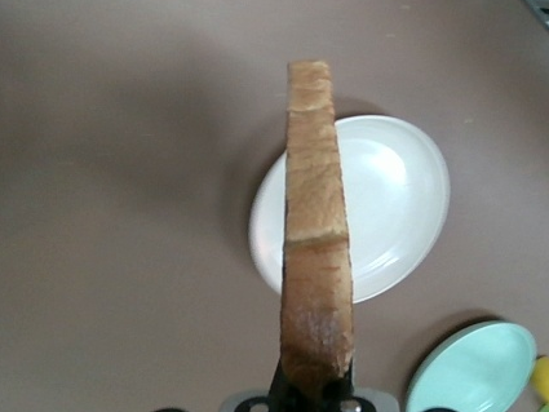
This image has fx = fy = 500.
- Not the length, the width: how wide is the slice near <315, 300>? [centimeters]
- Close to 1.8 cm.
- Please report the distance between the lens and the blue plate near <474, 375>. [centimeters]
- 69.2 cm or so.
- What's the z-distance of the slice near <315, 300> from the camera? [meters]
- Roughly 0.130 m from the viewpoint.
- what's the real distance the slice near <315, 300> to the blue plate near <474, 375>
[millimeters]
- approx 639 mm
